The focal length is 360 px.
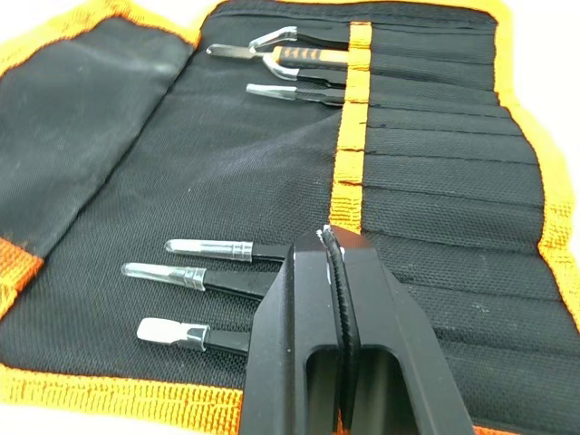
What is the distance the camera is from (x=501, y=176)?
0.127 m

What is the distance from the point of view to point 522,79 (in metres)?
0.172

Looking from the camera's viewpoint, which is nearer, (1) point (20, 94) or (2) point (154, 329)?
(2) point (154, 329)

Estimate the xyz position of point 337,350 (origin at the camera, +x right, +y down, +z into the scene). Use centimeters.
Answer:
(0.8, 2.2, 5.7)

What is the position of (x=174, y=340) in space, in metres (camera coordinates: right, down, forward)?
(-0.032, 0.034, 0.097)

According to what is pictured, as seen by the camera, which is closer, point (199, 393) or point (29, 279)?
point (199, 393)

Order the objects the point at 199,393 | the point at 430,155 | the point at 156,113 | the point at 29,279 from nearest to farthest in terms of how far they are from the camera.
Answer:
the point at 199,393 → the point at 29,279 → the point at 430,155 → the point at 156,113

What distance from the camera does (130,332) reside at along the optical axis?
10.1 centimetres

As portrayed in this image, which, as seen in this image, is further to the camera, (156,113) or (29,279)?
(156,113)

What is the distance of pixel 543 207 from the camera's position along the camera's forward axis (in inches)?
4.70

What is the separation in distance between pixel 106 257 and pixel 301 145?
0.264 ft

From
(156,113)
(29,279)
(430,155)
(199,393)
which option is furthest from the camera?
(156,113)

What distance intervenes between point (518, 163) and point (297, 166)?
3.20 inches

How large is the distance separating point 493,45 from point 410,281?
14.9 centimetres

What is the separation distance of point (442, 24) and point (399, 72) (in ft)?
0.150

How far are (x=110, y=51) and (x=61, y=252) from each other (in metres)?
0.121

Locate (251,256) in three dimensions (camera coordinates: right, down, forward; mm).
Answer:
(-12, 13, 111)

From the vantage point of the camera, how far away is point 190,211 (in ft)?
0.403

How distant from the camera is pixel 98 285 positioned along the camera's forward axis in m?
0.109

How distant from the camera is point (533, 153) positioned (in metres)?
0.133

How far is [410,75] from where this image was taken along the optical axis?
17.3cm

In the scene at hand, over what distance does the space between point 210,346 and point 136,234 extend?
47 mm

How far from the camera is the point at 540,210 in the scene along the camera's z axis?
4.68 inches
